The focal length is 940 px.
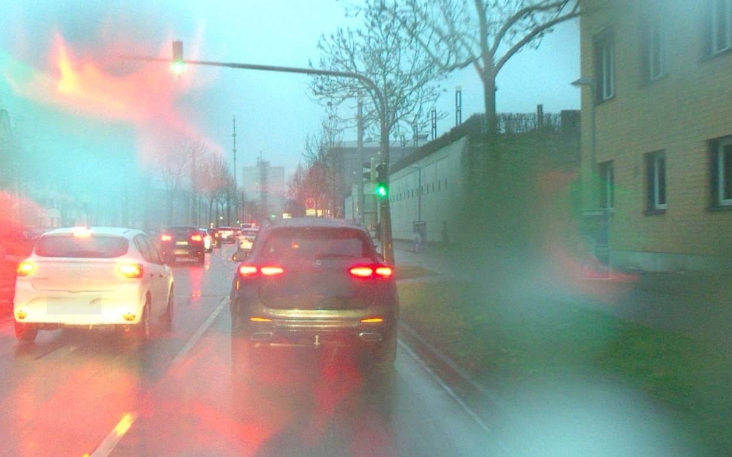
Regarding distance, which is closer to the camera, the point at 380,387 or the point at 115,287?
the point at 380,387

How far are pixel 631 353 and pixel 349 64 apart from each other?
19034 millimetres

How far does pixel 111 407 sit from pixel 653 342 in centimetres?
643

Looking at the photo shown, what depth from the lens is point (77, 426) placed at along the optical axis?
37.3 ft

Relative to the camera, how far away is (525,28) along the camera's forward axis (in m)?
16.5

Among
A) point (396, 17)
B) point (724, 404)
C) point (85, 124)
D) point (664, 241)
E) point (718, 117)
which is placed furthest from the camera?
point (85, 124)

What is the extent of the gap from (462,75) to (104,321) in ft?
21.6

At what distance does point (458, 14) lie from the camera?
671 inches

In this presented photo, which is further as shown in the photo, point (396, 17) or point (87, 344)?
point (396, 17)

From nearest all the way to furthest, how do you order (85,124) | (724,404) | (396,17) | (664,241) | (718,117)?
1. (724,404)
2. (396,17)
3. (718,117)
4. (664,241)
5. (85,124)

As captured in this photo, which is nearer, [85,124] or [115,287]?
[115,287]

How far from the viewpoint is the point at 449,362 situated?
31.4 feet

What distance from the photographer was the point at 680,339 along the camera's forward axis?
1051 cm

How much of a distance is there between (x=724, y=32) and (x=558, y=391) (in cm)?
1695

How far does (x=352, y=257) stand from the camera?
31.5ft

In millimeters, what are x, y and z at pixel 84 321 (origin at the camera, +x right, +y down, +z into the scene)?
(-3478, 1092, 11458)

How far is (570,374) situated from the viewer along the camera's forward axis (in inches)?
348

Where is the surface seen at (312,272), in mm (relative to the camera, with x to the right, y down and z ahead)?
(-544, 422, 9546)

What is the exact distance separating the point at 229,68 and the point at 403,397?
16.7m

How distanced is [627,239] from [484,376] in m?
19.0

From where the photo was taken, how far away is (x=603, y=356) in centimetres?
968

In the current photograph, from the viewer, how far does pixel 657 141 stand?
24847 millimetres

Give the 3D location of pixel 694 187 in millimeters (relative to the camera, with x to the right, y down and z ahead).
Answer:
(7773, -937, 22686)
